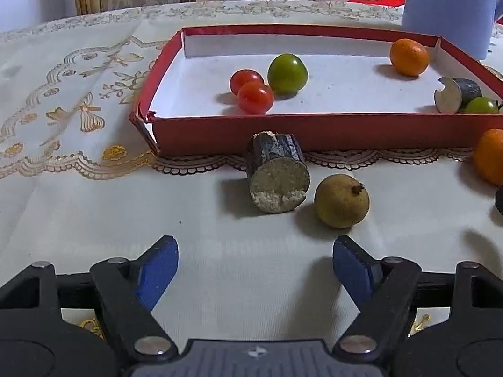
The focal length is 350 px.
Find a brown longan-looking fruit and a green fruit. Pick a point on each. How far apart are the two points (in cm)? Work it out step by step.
Brown longan-looking fruit: at (341, 201), depth ≈ 17.4 cm
Green fruit: at (288, 74), depth ≈ 28.9 cm
Difference in the image plane ≈ 9.4 cm
Depth difference = 28.9 - 17.4 = 11.5 cm
Distance = √(difference in the image plane² + depth difference²) = √(9.4² + 11.5²) = 14.9 cm
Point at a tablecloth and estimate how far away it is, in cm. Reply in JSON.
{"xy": [26, 184], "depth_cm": 20.5}
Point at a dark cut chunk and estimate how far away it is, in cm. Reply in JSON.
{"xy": [458, 93], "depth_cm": 26.0}
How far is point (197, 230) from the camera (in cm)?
18.1
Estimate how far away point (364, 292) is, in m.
0.10
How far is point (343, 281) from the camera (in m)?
0.13
